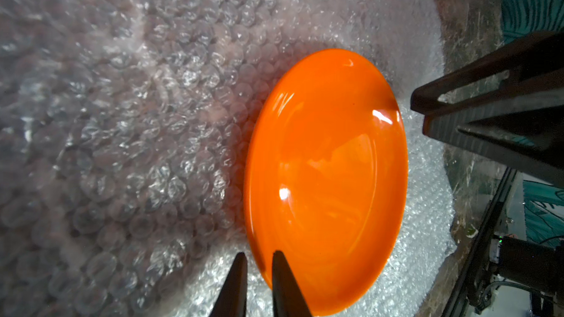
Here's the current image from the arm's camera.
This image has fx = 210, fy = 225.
After mirroring the image left-to-right, is the bubble wrap at pixel (124,63) on the left or right side?
Answer:
Right.
Is the bubble wrap at pixel (124,63) neither right of the centre nor in the exact middle of the photo?
Answer:
Yes.
